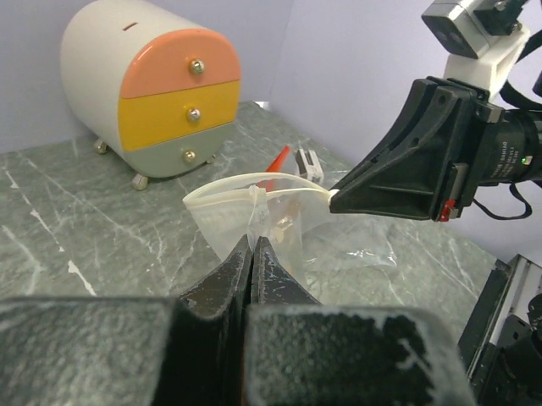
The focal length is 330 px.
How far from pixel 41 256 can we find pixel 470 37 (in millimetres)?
506

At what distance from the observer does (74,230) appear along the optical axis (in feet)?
1.525

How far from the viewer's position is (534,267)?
2.099ft

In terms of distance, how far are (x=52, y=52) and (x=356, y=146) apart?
25.06 inches

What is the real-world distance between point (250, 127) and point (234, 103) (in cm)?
22.5

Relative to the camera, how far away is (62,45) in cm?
48.7

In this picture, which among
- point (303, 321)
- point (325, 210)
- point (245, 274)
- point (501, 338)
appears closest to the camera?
point (303, 321)

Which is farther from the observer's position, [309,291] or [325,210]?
[309,291]

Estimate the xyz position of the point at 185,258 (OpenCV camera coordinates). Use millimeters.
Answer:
(-121, 76, 472)

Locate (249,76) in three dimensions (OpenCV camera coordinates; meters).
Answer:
(-0.053, -0.331, 0.850)

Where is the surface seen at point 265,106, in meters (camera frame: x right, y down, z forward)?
(-0.013, -0.285, 0.958)

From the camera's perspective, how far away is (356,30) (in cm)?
71.3

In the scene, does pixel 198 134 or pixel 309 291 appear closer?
pixel 309 291

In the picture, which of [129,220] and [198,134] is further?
[198,134]

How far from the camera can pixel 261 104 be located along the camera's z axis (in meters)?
0.942

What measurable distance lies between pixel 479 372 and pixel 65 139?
76.3 centimetres

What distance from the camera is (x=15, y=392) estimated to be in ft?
0.097

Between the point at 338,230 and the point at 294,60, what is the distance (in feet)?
1.622

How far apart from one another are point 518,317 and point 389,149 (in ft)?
1.526

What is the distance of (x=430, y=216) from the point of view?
0.866 feet

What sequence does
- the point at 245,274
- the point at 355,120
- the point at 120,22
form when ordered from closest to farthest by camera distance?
1. the point at 245,274
2. the point at 120,22
3. the point at 355,120

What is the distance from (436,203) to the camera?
0.258 meters

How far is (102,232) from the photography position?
18.64 inches
